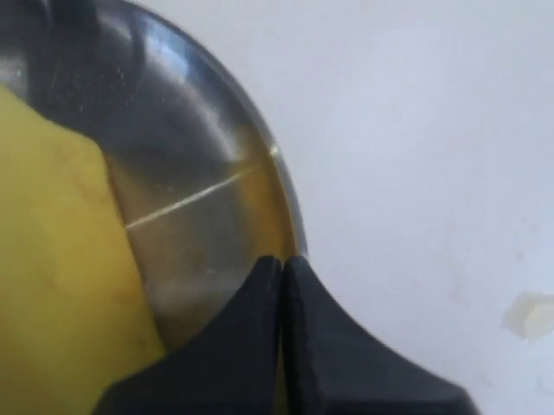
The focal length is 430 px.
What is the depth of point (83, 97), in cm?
17.6
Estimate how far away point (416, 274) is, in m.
0.15
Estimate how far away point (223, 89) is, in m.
0.17
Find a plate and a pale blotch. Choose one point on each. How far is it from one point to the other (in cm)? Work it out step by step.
Plate: at (199, 173), depth: about 16.4 cm
Pale blotch: at (529, 314), depth: about 14.5 cm
Difference across the image: about 12.5 cm
Depth difference = 16.4 - 14.5 = 1.9 cm
Total distance = sqrt(difference across the image^2 + depth difference^2) = sqrt(12.5^2 + 1.9^2) = 12.6 cm
